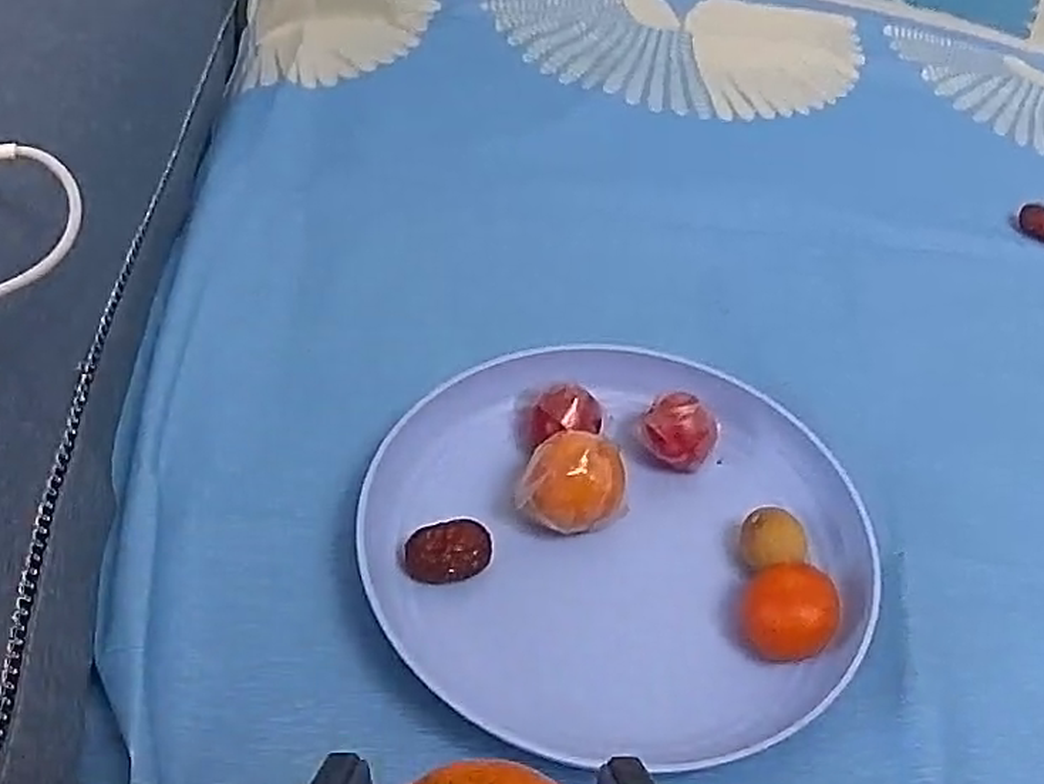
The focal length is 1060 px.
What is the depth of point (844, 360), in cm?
49.4
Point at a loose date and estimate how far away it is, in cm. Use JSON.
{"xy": [1041, 225], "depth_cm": 55.8}
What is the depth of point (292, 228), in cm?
53.0
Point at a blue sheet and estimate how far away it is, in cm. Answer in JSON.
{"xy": [1020, 498], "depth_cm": 44.5}
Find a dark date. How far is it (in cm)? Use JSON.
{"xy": [447, 552], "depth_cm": 39.1}
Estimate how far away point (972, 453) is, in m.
0.461
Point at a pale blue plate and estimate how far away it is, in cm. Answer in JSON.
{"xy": [622, 713], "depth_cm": 37.3}
